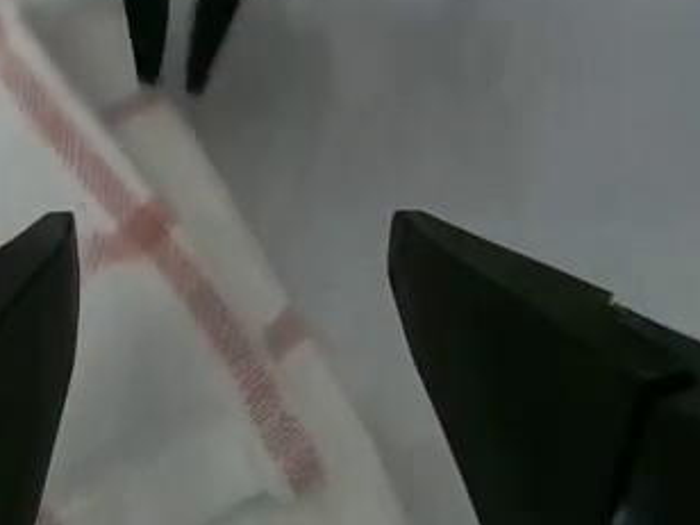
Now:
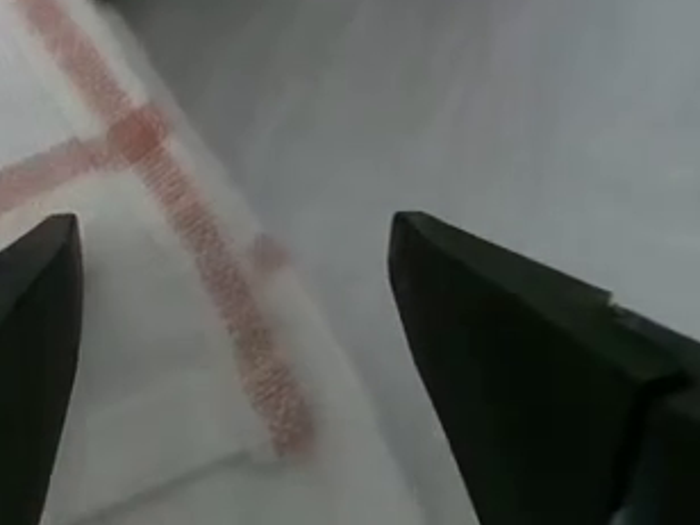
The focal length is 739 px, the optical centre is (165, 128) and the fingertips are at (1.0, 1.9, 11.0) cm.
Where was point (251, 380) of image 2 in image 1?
[263, 428]
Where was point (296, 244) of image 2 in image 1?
[317, 320]
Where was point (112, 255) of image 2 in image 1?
[133, 332]
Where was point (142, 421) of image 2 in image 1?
[175, 481]
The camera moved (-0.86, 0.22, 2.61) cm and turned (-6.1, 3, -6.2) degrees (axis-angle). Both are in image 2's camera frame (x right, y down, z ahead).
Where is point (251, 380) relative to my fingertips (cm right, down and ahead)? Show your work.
Same point in image 1: (263, 428)
Lens distortion: small
Corrected for the turn = (263, 428) rotated by (6.1, -3, 6.2) degrees = (194, 345)
Shift in x = 194 - 251 = -57 px
Pixels from centre = 194 - 165 = 29 px
Depth = (focal length * move right - pixels from centre * move ahead) / shift = (739 * (-0.86) - 29 * 2.61) / (-57) = (-635.54 - 75.69) / (-57) = -711.23 / (-57) = 12.5 cm
Right of the camera = (x - centre x) * depth / focal length = (251 - 165) * 12.5 / 739 = 1.5 cm
Down from the camera = (y - centre y) * depth / focal length = (380 - 128) * 12.5 / 739 = 4.3 cm
Offset = (right, down, depth) - fingertips = (1.5, 4.3, 12.5) - (1.0, 1.9, 11.0) = (0.5, 2.4, 1.5) cm
Between the fingers? no
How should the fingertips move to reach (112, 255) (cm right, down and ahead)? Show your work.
Same point in image 1: (133, 332)
Lens distortion: small
Corrected for the turn = (133, 332) rotated by (6.1, -3, 6.2) degrees = (78, 244)
Shift in x = 78 - 112 = -34 px
Pixels from centre = 78 - 165 = -87 px
Depth = (focal length * move right - pixels from centre * move ahead) / shift = (739 * (-0.86) - (-87) * 2.61) / (-34) = (-635.54 - (-227.07)) / (-34) = -408.47 / (-34) = 12.0 cm
Right of the camera = (x - centre x) * depth / focal length = (112 - 165) * 12.0 / 739 = -0.9 cm
Down from the camera = (y - centre y) * depth / focal length = (255 - 128) * 12.0 / 739 = 2.1 cm
Offset = (right, down, depth) - fingertips = (-0.9, 2.1, 12.0) - (1.0, 1.9, 11.0) = (-1.9, 0.2, 1.0) cm
Between the fingers? maybe
